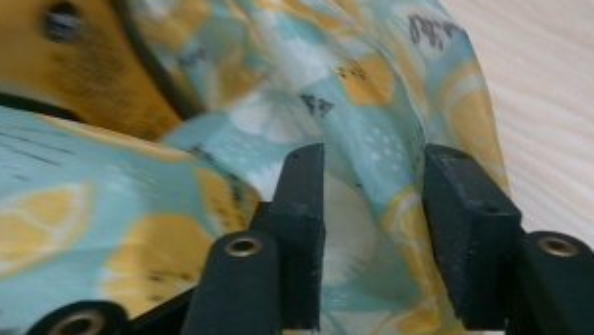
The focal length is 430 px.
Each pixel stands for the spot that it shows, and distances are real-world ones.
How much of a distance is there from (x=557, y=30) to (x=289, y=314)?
23.3 centimetres

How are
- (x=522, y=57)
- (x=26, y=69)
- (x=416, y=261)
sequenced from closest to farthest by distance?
(x=416, y=261) → (x=26, y=69) → (x=522, y=57)

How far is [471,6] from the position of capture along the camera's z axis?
9.58 inches

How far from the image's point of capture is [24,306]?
0.267 feet

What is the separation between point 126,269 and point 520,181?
0.17 metres

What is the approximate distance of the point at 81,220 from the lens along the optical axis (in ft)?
0.29

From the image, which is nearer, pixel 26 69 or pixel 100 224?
pixel 100 224

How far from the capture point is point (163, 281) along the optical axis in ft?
0.28

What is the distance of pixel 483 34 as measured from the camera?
0.23 metres

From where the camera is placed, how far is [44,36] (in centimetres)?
11.0

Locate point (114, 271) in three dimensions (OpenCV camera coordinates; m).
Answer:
(-0.034, 0.020, 0.085)

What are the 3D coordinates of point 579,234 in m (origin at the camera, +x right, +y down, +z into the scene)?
(0.119, 0.028, 0.169)

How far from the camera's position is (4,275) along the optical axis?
84 millimetres

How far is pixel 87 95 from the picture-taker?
0.429 feet

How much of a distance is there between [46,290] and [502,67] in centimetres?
22.1

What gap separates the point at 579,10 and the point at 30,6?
26.3 centimetres

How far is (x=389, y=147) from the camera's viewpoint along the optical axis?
97 mm

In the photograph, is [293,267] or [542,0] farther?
[542,0]

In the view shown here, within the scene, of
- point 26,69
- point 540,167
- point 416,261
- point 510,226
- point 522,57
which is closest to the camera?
point 510,226

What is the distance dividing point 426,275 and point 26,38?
4.34 inches

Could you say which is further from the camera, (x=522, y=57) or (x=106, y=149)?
(x=522, y=57)

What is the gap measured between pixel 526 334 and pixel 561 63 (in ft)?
0.65

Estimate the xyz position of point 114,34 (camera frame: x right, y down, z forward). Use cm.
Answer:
(-5.2, -3.9, 12.7)
